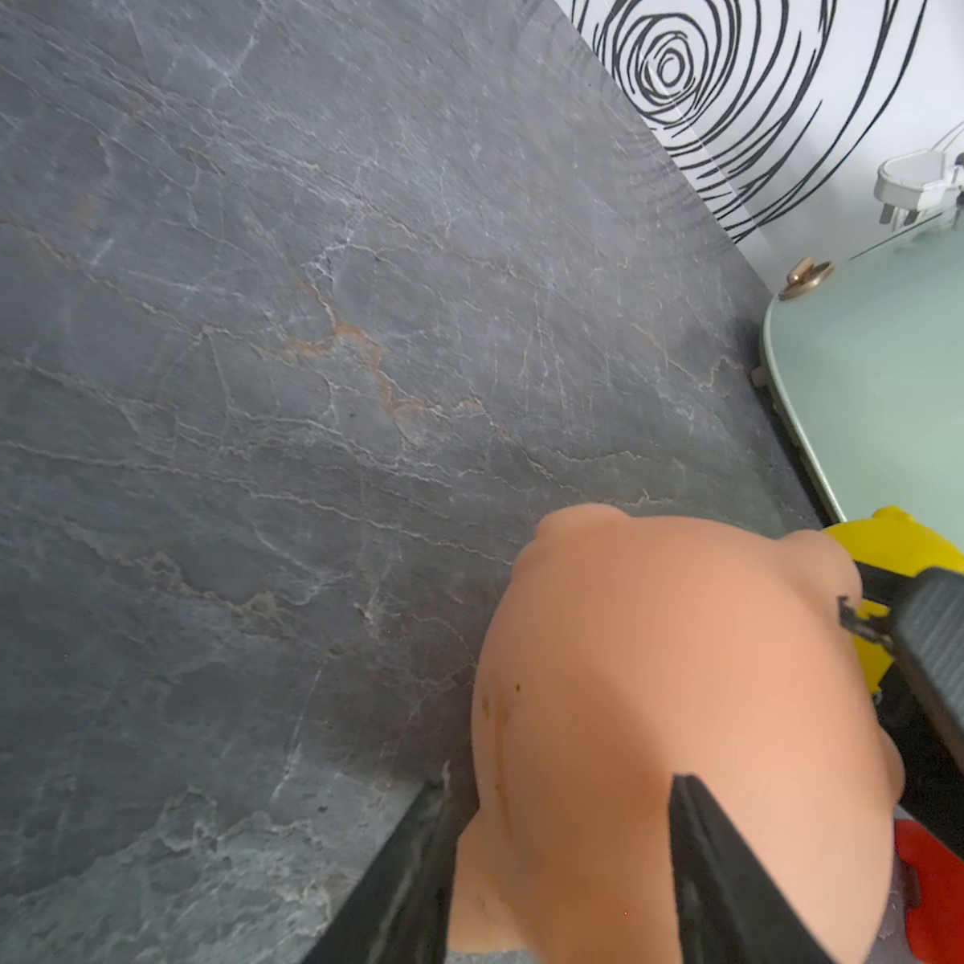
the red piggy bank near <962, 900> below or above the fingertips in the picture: Below
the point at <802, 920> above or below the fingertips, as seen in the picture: Below
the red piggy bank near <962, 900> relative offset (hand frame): 24.2 cm right; 26.5 cm down; 12.1 cm forward
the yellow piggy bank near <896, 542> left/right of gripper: Right
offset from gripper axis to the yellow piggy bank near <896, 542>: 16.9 cm right; 5.7 cm down
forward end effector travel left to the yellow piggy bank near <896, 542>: 16.7 cm
